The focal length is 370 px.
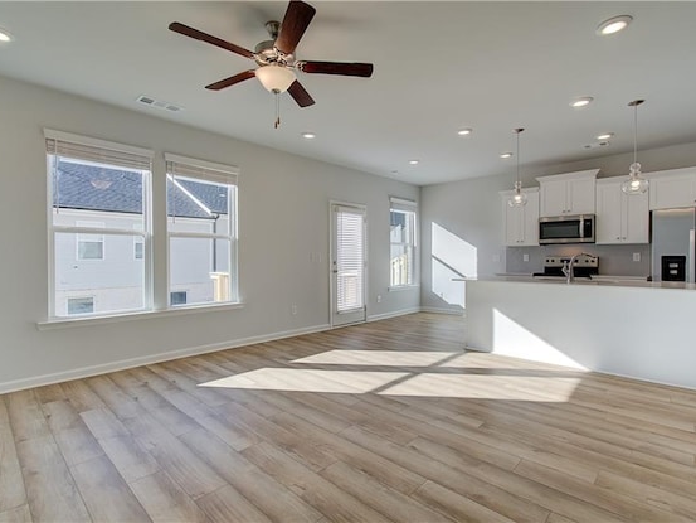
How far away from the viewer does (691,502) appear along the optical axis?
1.83 metres

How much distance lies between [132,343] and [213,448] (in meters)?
2.28

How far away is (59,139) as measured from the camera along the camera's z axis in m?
3.55

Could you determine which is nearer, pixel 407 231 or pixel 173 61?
pixel 173 61

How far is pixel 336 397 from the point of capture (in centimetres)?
319

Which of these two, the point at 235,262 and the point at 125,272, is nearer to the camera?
the point at 125,272

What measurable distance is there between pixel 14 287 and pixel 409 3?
4036 mm

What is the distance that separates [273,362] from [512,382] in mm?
2555

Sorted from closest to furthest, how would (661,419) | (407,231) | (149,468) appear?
(149,468)
(661,419)
(407,231)

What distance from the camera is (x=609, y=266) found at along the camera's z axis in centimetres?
584

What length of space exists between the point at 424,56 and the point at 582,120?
2.52 m

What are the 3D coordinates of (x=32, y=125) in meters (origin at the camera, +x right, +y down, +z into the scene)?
(-2.97, -1.28, 3.44)

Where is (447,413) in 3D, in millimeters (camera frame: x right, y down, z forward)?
(772, 1183, 2851)

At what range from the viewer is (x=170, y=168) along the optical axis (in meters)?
4.34

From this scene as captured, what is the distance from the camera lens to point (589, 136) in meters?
4.83

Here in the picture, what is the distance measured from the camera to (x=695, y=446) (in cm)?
235

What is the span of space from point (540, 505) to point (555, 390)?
72.3 inches

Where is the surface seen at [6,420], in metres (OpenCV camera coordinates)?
(-2.55, 1.19, 2.74)

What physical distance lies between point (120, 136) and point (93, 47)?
4.32 feet

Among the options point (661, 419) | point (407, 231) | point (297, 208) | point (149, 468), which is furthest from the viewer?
point (407, 231)

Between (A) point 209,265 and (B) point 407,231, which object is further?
(B) point 407,231

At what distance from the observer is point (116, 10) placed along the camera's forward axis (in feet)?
7.75

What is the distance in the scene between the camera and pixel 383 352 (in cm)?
469
